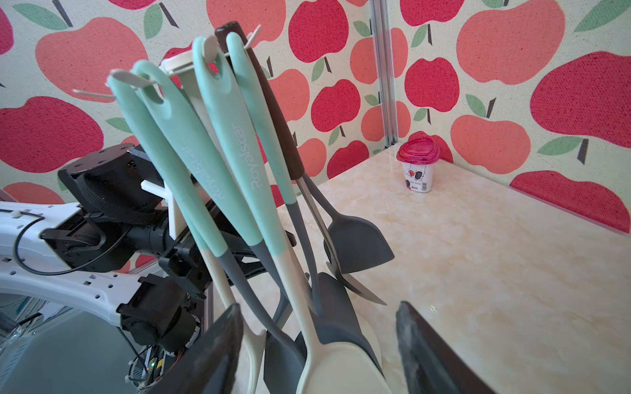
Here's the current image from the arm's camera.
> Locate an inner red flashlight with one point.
Inner red flashlight not visible.
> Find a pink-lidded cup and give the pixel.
column 417, row 163
